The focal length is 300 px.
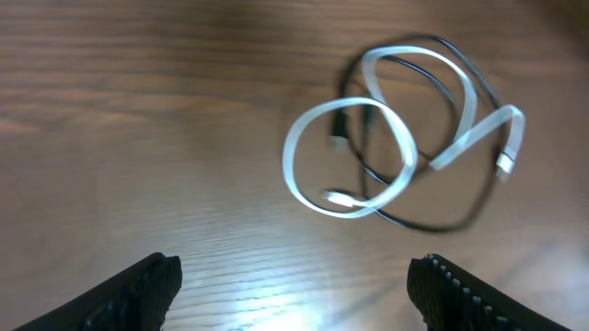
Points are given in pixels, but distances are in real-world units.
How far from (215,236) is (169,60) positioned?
15.1 cm

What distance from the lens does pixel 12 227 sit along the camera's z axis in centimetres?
21.9

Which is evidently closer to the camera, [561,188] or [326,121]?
[326,121]

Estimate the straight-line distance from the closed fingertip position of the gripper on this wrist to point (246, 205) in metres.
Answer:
0.168

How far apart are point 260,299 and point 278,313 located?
2.1 centimetres

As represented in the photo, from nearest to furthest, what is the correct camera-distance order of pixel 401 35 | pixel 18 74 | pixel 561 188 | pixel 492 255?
pixel 18 74, pixel 401 35, pixel 492 255, pixel 561 188

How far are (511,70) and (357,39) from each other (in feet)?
0.592

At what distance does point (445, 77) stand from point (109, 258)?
1.140ft

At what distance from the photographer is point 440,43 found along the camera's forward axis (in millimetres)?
301

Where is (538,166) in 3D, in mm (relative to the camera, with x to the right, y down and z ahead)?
(268, 1, 328)

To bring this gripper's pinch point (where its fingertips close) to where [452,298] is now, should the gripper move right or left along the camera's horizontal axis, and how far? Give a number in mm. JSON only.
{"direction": "right", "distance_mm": 42}

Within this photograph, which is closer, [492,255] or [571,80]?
[492,255]

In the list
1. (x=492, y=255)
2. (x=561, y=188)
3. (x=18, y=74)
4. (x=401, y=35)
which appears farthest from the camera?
(x=561, y=188)

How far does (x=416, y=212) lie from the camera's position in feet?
0.965

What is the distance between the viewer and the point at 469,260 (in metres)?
0.308

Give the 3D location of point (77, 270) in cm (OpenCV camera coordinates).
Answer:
(-16.9, 8.1, 22.9)

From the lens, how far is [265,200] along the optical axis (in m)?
0.261

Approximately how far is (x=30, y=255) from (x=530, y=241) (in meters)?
0.468

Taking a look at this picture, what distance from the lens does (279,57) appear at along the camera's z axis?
26.4 cm

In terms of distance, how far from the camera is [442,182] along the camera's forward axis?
0.301 metres

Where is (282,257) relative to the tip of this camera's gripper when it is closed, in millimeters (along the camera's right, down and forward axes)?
(-11, 48, 169)

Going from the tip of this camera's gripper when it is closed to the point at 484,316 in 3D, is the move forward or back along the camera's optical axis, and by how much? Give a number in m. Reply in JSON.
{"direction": "back", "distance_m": 0.029}

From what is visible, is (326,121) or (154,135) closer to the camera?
(154,135)

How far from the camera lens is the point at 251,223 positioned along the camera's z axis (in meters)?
0.258

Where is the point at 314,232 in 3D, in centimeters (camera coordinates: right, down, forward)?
(1.6, 6.0, 27.1)

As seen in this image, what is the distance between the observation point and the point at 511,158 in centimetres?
32.0

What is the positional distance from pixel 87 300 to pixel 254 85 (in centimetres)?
21.9
